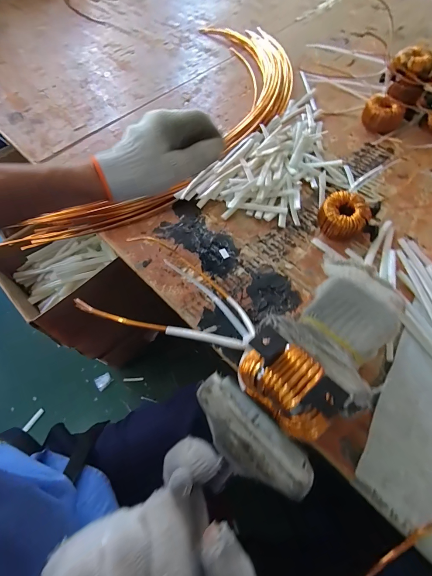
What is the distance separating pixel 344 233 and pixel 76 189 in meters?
0.371

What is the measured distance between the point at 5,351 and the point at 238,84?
4.494 feet

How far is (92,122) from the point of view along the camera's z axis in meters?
0.642

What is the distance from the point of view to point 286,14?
0.882 meters

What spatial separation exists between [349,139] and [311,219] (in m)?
0.241

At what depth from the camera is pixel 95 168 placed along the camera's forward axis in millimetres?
294

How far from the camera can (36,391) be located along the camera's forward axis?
1.164 m

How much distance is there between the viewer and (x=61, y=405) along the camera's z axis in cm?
112.3

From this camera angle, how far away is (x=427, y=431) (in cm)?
31.8

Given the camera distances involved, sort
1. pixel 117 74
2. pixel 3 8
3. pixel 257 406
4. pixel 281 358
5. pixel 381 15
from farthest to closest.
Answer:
1. pixel 3 8
2. pixel 381 15
3. pixel 117 74
4. pixel 257 406
5. pixel 281 358

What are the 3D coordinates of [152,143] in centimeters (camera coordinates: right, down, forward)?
(-6.8, -15.3, 29.9)

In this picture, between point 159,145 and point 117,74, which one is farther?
point 117,74

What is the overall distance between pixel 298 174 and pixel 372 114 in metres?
0.220

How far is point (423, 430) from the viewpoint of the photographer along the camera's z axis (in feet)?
1.048

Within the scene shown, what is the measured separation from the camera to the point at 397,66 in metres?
0.554

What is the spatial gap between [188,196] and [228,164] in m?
0.096

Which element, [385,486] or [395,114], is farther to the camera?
[395,114]

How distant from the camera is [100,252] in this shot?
87.9 centimetres

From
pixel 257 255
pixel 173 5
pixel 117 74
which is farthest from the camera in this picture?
pixel 173 5

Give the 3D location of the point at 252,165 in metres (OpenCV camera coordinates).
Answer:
(0.065, -0.221, 0.508)

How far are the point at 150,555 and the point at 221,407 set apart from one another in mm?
106

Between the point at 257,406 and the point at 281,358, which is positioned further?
the point at 257,406

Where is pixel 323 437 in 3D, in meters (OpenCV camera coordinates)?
(0.123, 0.171, 0.325)
